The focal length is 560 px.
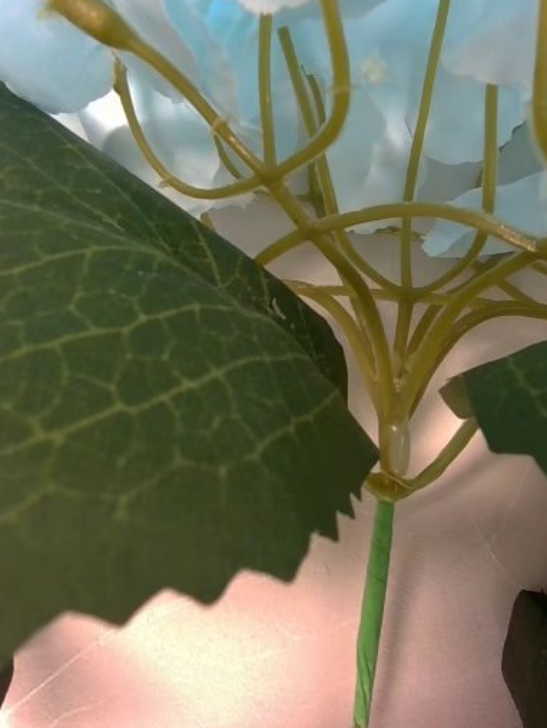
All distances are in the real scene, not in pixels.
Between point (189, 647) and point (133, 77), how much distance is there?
10.2 centimetres

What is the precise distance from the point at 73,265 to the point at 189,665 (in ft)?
0.297

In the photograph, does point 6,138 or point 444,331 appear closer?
point 6,138

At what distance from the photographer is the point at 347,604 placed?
112 millimetres

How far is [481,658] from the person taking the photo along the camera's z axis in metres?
0.112

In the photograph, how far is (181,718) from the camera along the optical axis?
111 mm

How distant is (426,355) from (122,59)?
64 millimetres

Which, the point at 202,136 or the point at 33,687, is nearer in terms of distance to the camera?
the point at 202,136

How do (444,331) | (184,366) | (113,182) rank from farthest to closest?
1. (444,331)
2. (113,182)
3. (184,366)

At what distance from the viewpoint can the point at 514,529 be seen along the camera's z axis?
0.113 m

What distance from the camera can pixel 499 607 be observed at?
0.368ft

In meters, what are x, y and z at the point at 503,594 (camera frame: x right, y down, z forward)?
(0.045, 0.045, 0.112)

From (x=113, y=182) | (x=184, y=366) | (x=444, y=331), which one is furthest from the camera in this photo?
(x=444, y=331)

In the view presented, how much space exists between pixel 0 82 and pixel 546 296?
0.339ft

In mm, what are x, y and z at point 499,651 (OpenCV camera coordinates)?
(44, 56, 112)

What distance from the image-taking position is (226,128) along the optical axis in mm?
64

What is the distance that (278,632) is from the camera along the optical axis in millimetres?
112

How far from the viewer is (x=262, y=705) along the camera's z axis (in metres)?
0.111

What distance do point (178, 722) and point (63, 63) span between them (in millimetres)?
116

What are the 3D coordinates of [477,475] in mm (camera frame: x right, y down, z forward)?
(40, 22, 113)

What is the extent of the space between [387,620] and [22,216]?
98 mm

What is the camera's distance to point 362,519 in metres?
0.113

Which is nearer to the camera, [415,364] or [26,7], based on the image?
[26,7]
